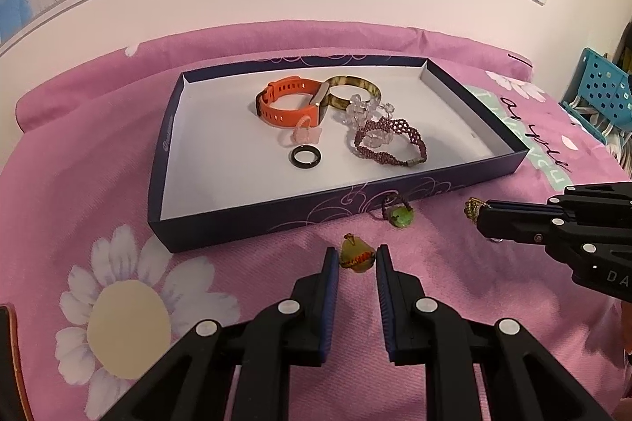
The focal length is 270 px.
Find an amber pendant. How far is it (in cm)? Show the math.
Position in the image: (356, 256)
Edge pixels: (352, 269), (362, 239)
Size in pixels = sqrt((362 - 352)**2 + (269 - 239)**2) = 32 px
Actual size ~ 1.5 cm
Depth = focal length * actual size / size in pixels = 270 * 1.5 / 32 = 12.7 cm
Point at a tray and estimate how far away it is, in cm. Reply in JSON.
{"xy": [185, 183], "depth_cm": 16.2}
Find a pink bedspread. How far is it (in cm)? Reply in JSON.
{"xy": [507, 287], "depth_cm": 15.3}
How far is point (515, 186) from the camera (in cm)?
22.0
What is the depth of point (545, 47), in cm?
50.3
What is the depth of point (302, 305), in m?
0.079
